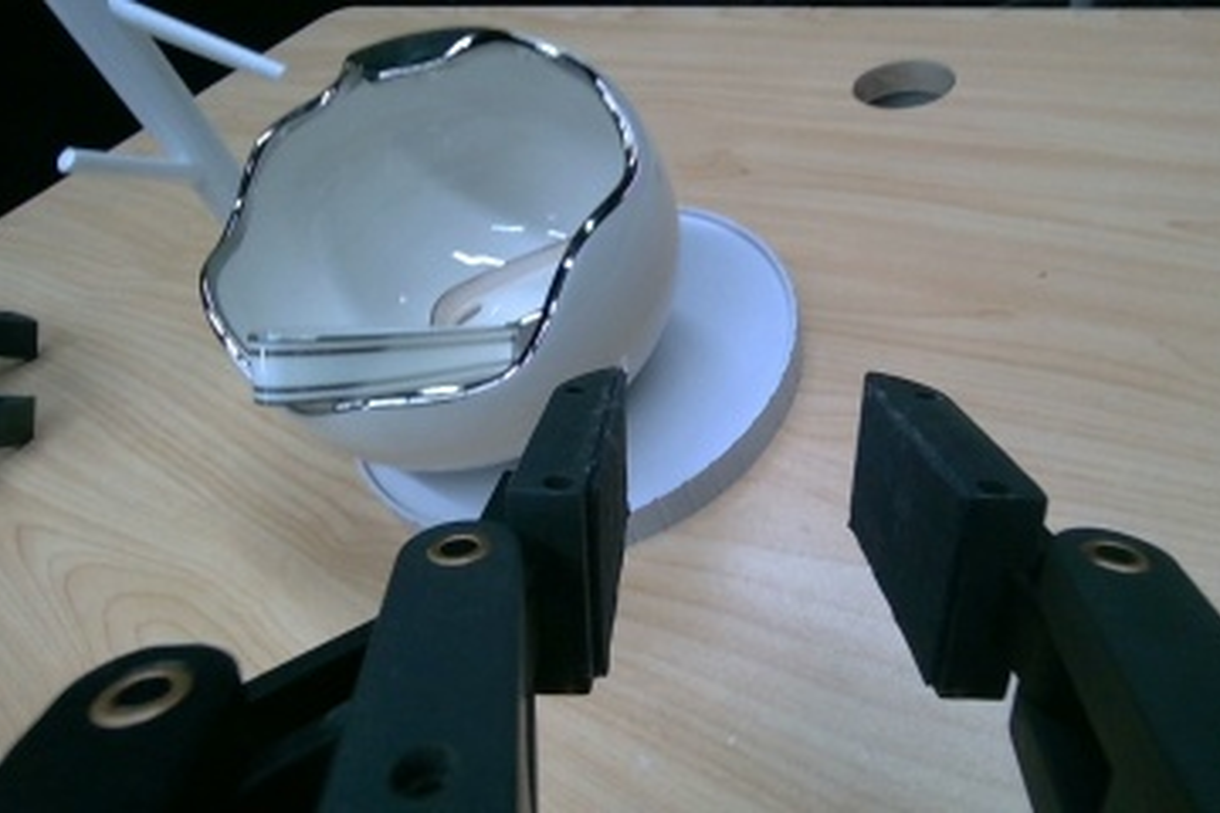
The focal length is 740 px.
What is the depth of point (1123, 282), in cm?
25.2
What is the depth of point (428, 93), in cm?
22.7
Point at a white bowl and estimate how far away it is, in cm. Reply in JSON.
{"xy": [442, 262], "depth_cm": 26.6}
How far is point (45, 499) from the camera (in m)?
0.298
